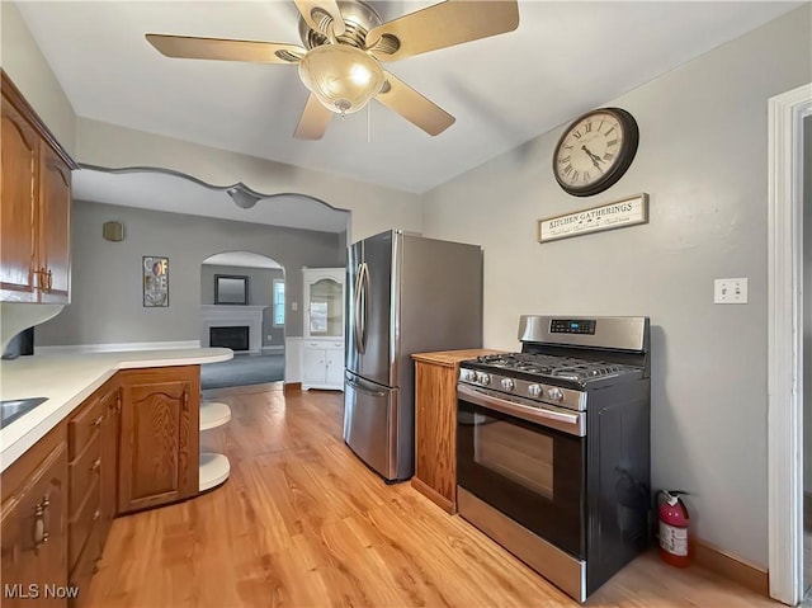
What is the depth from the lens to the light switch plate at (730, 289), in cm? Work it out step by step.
Edges: (713, 291), (747, 291)
Real size across the view ≈ 15.2 cm
Apparent size = 747 - 713 = 34 px
Focal length ≈ 370 px
Depth = focal length × real size / apparent size = 370 × 15.2 / 34 = 165.4 cm
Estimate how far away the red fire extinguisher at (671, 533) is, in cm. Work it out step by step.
Edges: (674, 491), (674, 565)
Real size across the view ≈ 34.1 cm
Apparent size = 565 - 491 = 74 px
Depth = focal length × real size / apparent size = 370 × 34.1 / 74 = 170.5 cm
